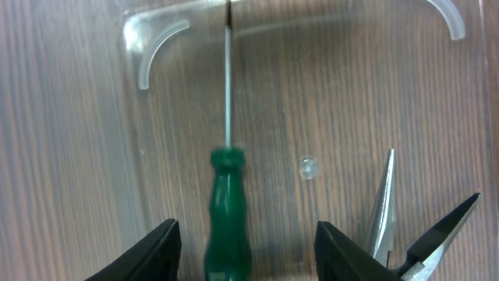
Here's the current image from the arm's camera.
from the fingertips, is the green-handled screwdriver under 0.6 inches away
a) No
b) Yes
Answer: a)
